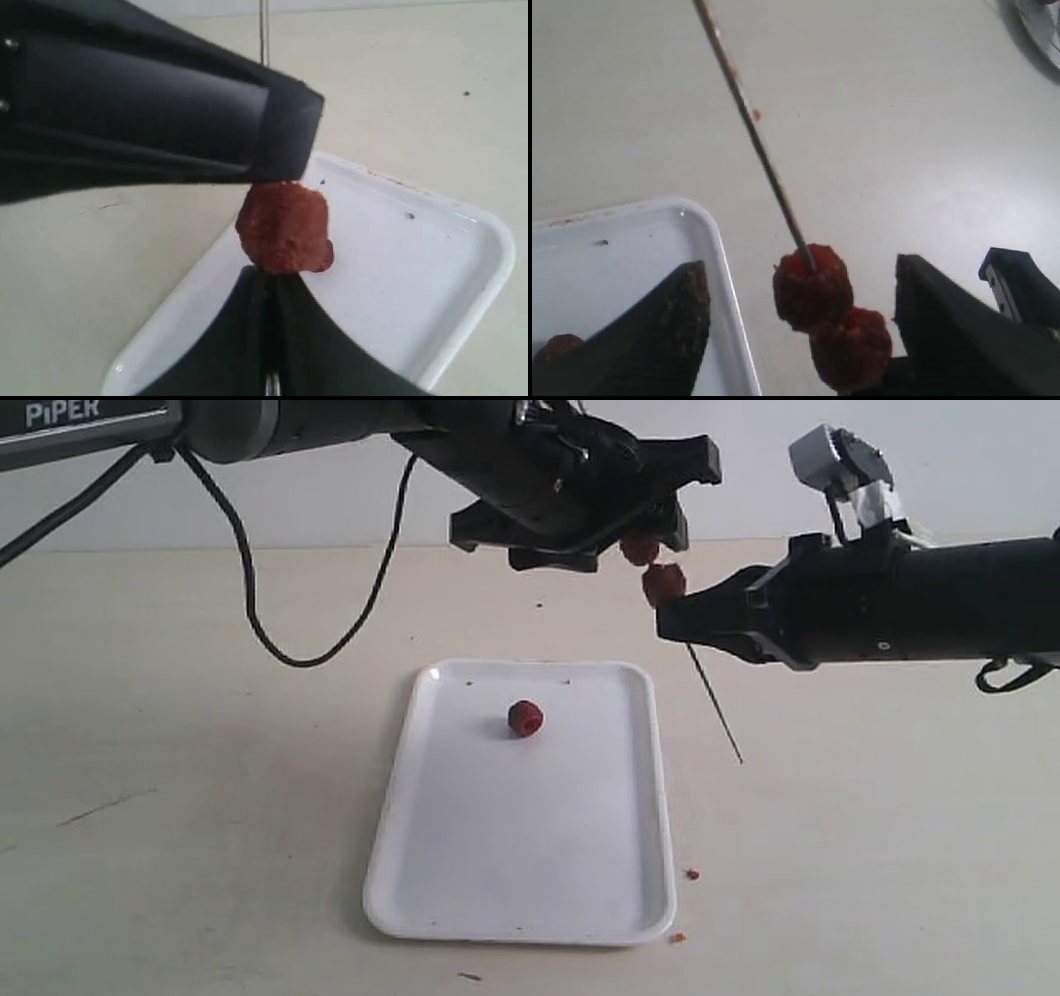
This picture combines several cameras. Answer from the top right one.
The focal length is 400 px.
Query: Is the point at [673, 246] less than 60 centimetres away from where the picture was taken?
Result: Yes.
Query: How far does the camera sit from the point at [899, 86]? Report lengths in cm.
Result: Around 41.4 centimetres.
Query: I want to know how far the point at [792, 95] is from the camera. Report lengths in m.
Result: Around 0.354 metres.
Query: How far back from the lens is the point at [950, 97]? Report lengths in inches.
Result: Around 17.4 inches.
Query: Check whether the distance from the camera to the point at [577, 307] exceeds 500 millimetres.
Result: No.
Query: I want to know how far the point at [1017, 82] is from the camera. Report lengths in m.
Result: Around 0.503 metres.
